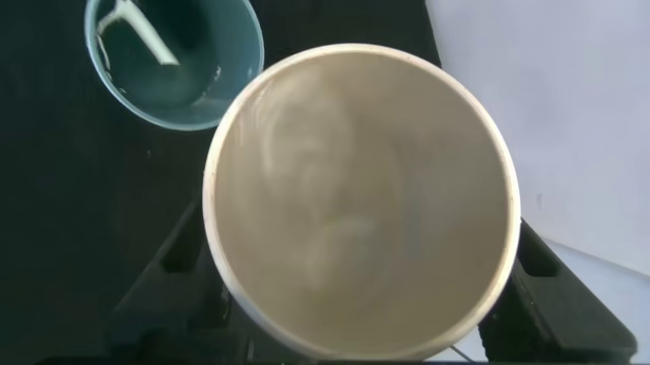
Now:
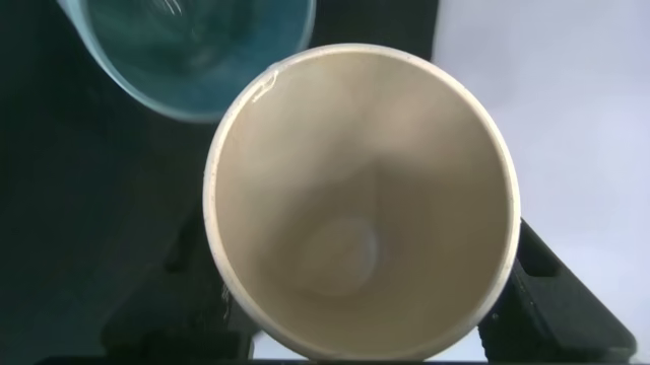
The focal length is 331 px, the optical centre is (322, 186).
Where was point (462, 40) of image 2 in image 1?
[463, 40]
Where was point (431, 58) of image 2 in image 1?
[437, 65]
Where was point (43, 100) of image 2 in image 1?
[115, 163]
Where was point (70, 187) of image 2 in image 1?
[141, 227]
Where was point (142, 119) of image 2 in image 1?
[185, 165]
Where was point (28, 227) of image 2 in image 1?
[116, 264]
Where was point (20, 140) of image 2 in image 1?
[104, 194]
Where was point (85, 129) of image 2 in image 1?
[146, 179]
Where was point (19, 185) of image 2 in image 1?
[107, 229]
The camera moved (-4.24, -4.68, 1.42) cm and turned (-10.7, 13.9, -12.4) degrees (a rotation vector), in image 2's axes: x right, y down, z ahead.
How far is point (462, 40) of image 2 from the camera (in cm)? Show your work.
Match in image 1: (463, 40)
Lens distortion: small
Without the rotation = (463, 40) rotated by (10.7, -13.9, 12.4) degrees = (419, 3)
Disparity in x = 419 − 462 = -43 px
Pixels from centre = 419 − 322 = 97 px
Depth = (focal length × move right − pixels from centre × move ahead) ÷ disparity = (331 × (-4.24) − 97 × 1.42) ÷ (-43) = (-1403.44 − 137.74) ÷ (-43) = -1541.18 ÷ (-43) = 35.8 cm
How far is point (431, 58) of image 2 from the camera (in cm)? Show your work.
Match in image 1: (437, 65)
Lens distortion: small
Without the rotation = (437, 65) rotated by (10.7, -13.9, 12.4) degrees = (388, 20)
Disparity in x = 388 − 431 = -43 px
Pixels from centre = 388 − 322 = 66 px
Depth = (focal length × move right − pixels from centre × move ahead) ÷ disparity = (331 × (-4.24) − 66 × 1.42) ÷ (-43) = (-1403.44 − 93.72) ÷ (-43) = -1497.16 ÷ (-43) = 34.8 cm
